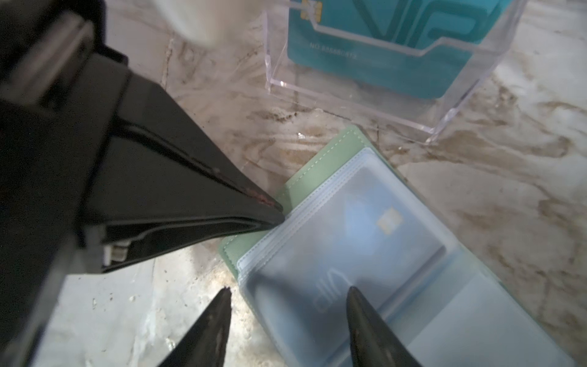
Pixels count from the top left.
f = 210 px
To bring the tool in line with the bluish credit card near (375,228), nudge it right.
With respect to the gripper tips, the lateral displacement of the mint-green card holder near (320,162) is 0.020 m to the right.
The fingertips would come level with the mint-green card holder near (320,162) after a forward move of 0.050 m.
